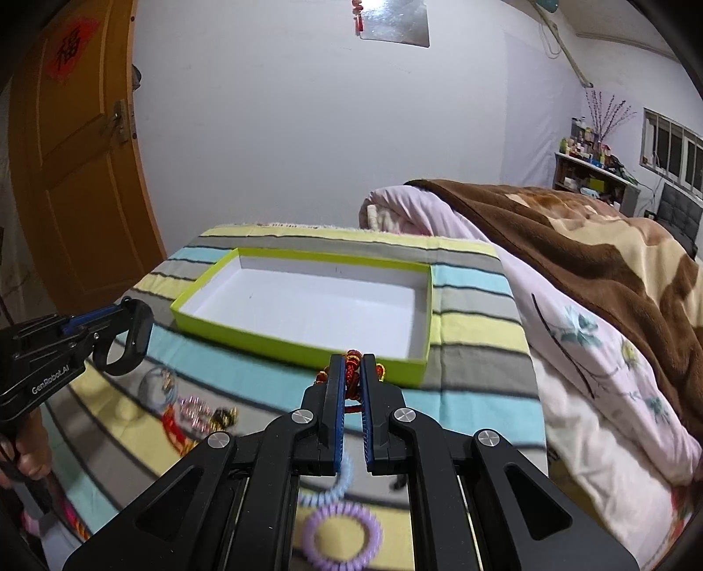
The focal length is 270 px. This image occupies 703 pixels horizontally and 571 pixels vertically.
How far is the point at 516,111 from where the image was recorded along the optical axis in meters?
1.236

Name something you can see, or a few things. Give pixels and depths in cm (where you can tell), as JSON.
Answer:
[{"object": "orange door", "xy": [75, 153]}, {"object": "brown blanket", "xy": [593, 246]}, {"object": "clear ring", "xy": [155, 386]}, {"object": "red beaded bracelet", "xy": [351, 373]}, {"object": "wristband", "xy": [131, 347], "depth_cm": 13.4}]

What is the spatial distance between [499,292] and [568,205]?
77.3 centimetres

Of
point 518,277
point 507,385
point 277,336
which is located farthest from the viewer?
point 518,277

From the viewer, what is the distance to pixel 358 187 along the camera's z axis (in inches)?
52.89

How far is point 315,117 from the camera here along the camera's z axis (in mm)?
1077

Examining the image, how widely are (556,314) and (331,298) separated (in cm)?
34.2

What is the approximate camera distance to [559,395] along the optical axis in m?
0.292

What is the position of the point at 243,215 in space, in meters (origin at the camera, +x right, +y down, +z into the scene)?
(-0.542, -0.404, 1.265)

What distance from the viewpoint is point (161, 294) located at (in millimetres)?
340

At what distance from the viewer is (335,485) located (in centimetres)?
15.1

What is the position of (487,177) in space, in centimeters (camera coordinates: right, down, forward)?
(90.9, -77.3, 149.3)

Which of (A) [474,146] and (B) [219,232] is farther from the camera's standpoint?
(A) [474,146]

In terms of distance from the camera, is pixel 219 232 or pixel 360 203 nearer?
pixel 219 232

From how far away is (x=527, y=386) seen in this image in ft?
0.653

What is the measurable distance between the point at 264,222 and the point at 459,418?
1.333 metres

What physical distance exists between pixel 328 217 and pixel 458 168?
0.842m

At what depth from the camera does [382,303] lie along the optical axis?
0.307 m
